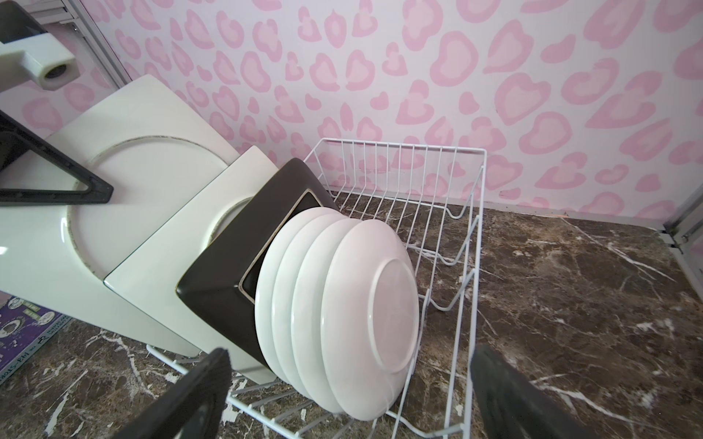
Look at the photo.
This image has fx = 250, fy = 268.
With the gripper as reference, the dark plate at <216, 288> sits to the left.
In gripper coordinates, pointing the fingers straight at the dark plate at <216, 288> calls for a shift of 115 millimeters left and 60 millimeters down.
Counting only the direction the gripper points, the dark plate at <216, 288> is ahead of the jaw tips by 107 millimeters.
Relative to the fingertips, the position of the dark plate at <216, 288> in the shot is higher.
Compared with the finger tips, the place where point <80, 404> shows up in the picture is lower.
